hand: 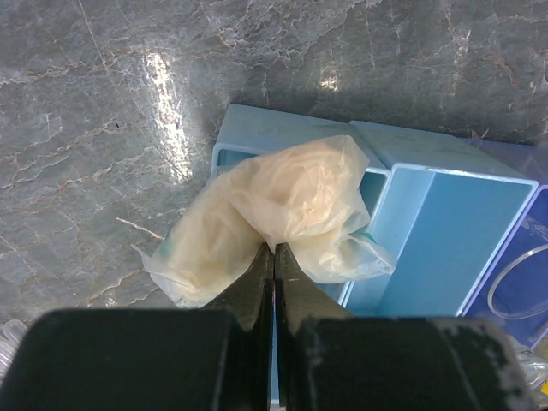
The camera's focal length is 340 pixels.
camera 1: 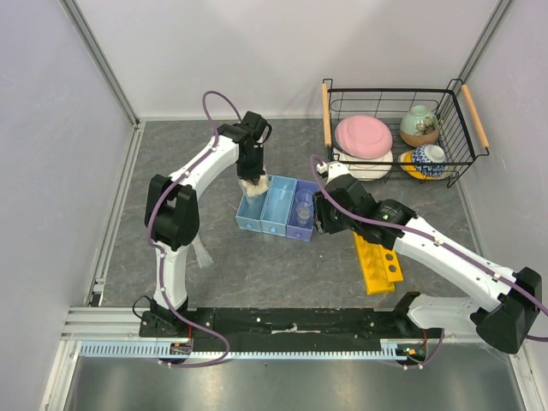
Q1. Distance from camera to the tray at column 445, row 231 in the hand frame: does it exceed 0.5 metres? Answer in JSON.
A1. {"estimate": false}

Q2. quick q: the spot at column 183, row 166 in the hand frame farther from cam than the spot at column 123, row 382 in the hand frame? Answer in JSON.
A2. {"estimate": true}

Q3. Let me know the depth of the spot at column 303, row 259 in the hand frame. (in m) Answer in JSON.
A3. {"estimate_m": 0.132}

